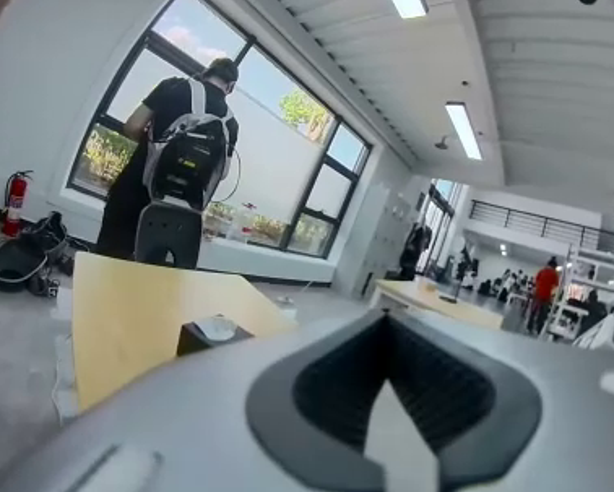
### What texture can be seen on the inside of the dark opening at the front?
The inside of the dark opening has a ribbed texture.

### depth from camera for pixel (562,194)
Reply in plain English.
The camera is separated from pixel (562,194) by 2.46 meters.

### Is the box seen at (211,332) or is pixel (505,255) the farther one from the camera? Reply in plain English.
Checking the box seen at (211,332) against pixel (505,255), the farther from the camera turns out to be pixel (505,255).

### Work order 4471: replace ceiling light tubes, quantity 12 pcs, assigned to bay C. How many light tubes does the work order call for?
12 pcs

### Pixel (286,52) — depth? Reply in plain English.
The camera depth at pixel (286,52) is 2.22 meters.

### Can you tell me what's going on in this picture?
A tilted view of a bright indoor workspace shows a person in dark clothes with a backpack-like device standing by large windows, with light wooden tables and other people farther back.

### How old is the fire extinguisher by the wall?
The photo can't tell me that.

